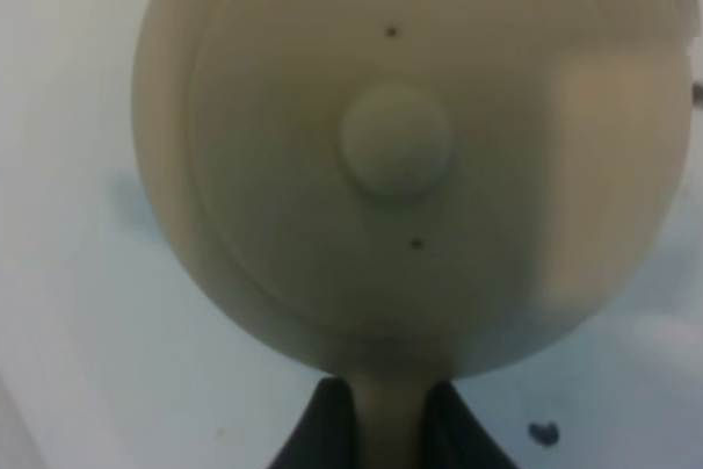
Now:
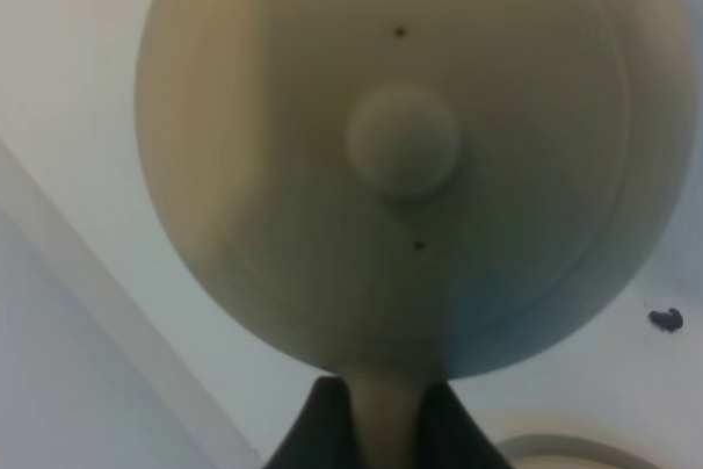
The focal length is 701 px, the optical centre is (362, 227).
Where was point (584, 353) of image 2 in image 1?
hidden
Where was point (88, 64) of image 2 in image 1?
[3, 62]
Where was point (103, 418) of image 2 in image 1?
out of view
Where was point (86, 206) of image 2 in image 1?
out of view
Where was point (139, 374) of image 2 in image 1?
out of view
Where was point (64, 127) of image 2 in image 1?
out of view
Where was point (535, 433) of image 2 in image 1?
out of view
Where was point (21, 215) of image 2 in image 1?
out of view
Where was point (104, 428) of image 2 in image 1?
out of view
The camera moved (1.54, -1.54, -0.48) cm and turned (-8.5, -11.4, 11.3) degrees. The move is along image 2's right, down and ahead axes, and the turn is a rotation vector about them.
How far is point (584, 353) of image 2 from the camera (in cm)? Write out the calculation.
In image 1: hidden, so can't triangulate
Depth ≈ 25.1 cm
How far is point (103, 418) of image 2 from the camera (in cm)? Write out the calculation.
In image 1: out of view, so can't triangulate
Depth ≈ 37.3 cm
